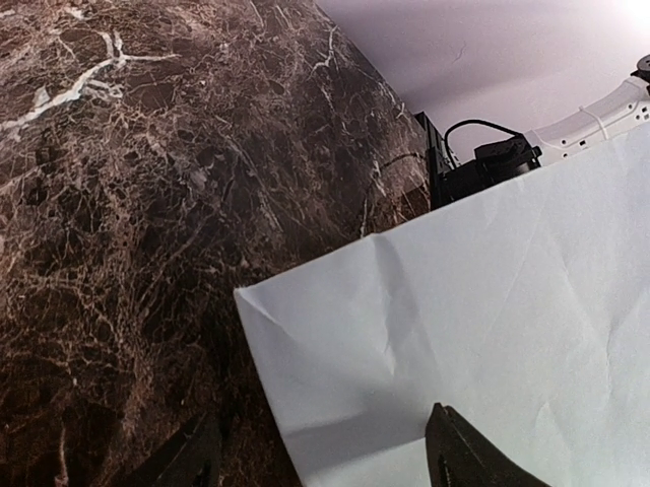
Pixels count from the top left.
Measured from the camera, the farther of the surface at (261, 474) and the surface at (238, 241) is the surface at (238, 241).
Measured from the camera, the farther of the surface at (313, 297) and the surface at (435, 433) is the surface at (313, 297).
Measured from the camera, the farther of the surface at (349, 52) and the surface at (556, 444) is the surface at (349, 52).
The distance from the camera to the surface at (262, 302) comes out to 0.123 m.
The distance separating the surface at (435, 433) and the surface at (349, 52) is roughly 0.493 m.
